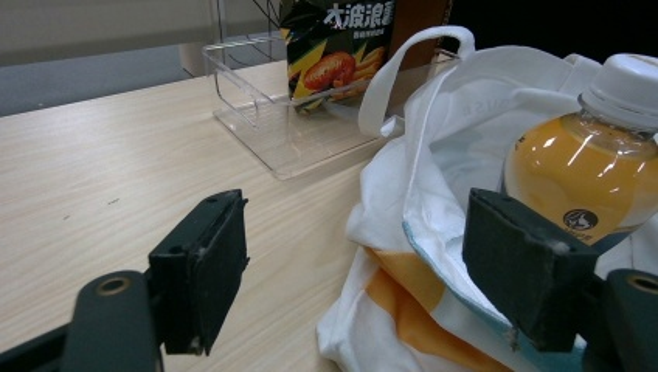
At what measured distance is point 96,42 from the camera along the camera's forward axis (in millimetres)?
1282

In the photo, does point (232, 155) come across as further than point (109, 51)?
No

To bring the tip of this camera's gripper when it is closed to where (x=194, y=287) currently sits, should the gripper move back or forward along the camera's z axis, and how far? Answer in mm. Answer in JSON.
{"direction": "back", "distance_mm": 48}

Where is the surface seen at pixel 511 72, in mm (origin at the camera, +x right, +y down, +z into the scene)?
(147, -92, 269)

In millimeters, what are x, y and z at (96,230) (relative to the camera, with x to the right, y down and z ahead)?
(-175, 33, 252)

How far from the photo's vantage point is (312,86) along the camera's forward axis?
38.5 cm

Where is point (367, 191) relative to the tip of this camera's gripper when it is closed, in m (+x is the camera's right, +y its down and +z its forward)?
(0.014, -0.004, 0.096)

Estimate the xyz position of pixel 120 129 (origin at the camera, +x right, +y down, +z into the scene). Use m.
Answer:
(-0.224, -0.061, 0.359)

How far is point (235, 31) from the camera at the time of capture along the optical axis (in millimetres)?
1592

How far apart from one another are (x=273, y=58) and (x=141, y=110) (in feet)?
0.548

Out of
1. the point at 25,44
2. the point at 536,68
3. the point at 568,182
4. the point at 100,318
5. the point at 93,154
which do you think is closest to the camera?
the point at 100,318

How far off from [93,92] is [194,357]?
2009 millimetres

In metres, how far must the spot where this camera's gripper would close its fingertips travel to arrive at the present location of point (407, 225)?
0.044

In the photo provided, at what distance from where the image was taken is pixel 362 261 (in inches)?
8.56

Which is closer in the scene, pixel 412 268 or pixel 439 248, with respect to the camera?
pixel 439 248

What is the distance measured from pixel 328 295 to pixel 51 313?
16.8 cm

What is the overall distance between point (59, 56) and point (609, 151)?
5.348 ft

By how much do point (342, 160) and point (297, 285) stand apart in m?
0.156

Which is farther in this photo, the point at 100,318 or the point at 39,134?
the point at 39,134

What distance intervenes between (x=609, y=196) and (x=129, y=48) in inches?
64.64

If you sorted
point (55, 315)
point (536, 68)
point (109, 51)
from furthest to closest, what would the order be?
point (109, 51) > point (536, 68) > point (55, 315)

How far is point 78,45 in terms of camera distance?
1250mm

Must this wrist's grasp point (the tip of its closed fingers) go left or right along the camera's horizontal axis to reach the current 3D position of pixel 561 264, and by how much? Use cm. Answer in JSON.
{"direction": "right", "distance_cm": 3.4}

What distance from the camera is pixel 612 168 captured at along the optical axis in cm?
12.9

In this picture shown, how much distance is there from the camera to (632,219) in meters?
0.132

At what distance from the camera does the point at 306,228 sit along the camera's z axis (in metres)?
0.273

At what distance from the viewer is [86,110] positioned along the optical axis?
0.382 meters
